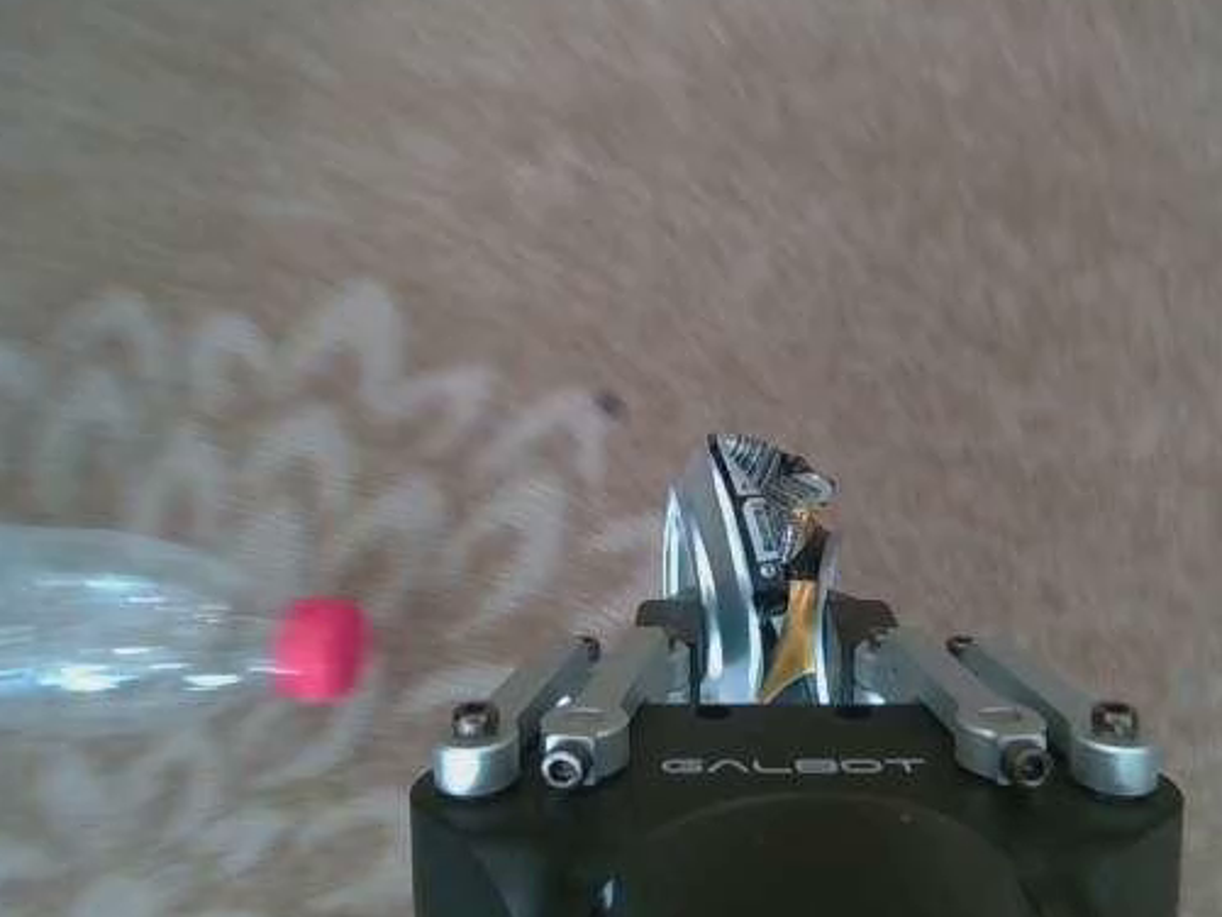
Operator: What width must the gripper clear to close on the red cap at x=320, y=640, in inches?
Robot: About 1.0 in across.
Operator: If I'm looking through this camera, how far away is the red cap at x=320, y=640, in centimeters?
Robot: Depth: 28.9 cm.
